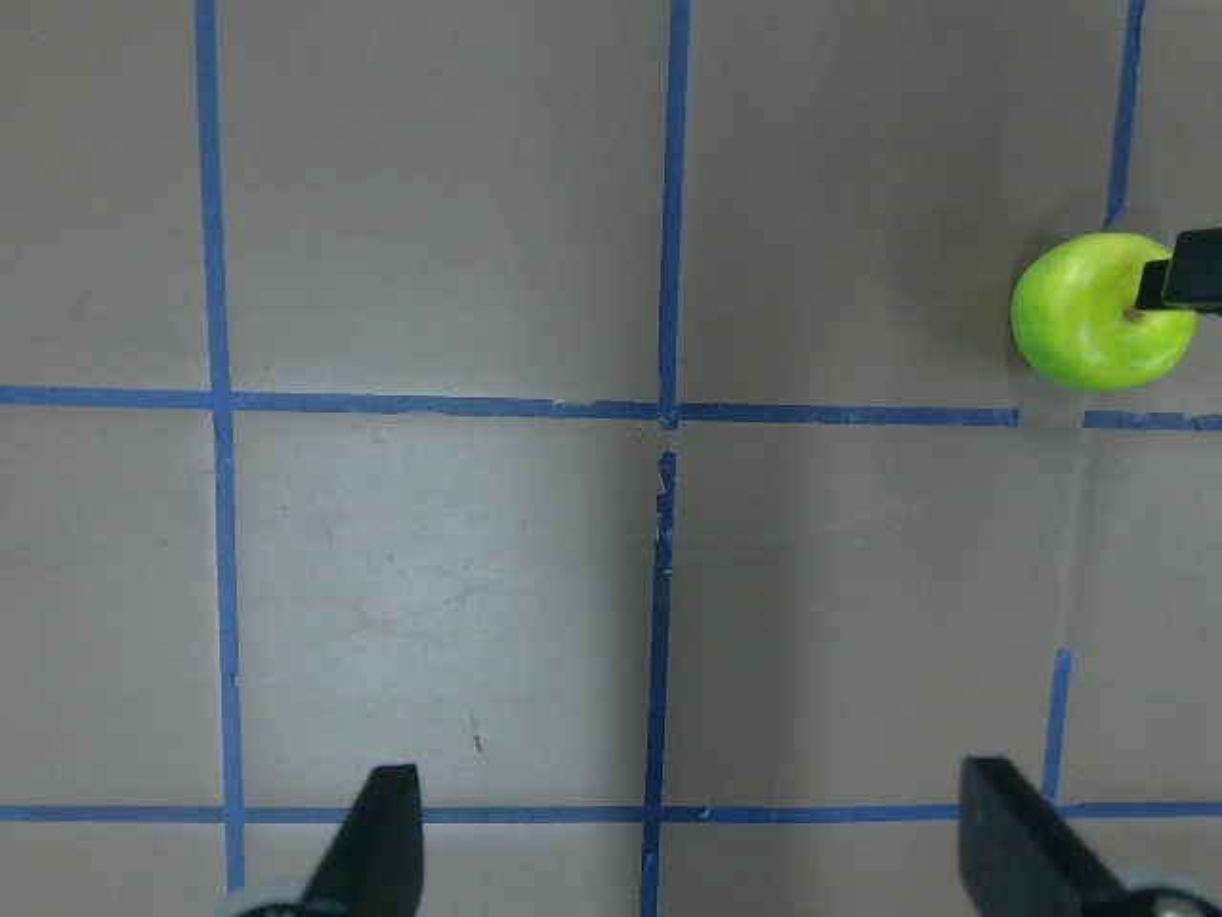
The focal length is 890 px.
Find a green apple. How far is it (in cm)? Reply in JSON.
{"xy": [1079, 329], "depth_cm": 43.2}
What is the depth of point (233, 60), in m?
0.449
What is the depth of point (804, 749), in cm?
52.3
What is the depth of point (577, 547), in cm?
49.7
